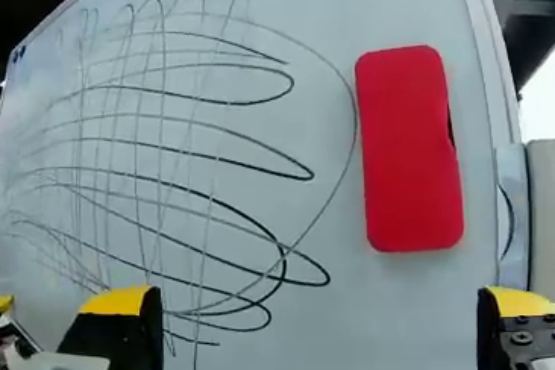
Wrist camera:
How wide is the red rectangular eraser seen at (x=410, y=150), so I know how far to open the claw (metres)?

0.050 m

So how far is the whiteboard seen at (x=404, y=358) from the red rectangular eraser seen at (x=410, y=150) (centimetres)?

12.8 cm

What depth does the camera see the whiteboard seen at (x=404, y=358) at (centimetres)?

16.0 cm

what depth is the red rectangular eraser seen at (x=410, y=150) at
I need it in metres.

0.165 m

